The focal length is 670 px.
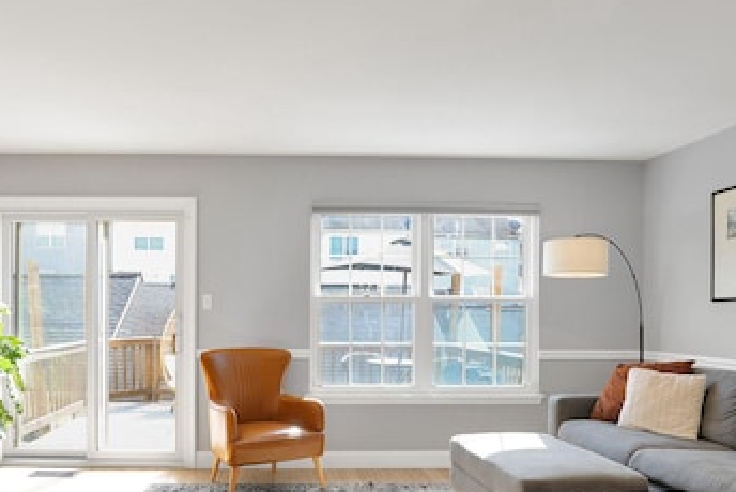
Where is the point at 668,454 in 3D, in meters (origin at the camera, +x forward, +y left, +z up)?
(3.38, -1.47, -1.04)

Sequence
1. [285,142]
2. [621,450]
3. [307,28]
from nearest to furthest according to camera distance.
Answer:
[307,28], [621,450], [285,142]

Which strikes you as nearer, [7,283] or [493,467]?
[493,467]

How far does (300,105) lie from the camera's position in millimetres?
3905

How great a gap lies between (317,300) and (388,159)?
1.20m

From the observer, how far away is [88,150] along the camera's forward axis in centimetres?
483

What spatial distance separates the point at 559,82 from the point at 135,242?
314 cm

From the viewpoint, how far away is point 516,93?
382 centimetres

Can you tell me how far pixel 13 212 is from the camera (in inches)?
192

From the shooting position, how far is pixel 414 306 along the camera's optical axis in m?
5.19

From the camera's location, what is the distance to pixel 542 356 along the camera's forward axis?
17.3 feet

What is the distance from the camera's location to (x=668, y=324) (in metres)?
5.14

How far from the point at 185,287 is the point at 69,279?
0.92m

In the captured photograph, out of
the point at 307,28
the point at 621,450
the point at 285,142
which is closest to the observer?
the point at 307,28

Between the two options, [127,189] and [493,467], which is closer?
[493,467]

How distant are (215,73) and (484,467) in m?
2.40

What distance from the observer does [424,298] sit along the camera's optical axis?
5208 mm

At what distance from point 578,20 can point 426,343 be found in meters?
2.79

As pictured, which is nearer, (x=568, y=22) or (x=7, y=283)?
(x=568, y=22)

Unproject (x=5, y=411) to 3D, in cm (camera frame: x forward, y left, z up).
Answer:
(418, 246, -112)

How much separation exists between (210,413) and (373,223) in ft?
6.29

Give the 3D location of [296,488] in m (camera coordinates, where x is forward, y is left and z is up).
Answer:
(4.23, 0.48, -1.61)

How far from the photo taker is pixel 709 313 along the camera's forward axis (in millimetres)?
4691
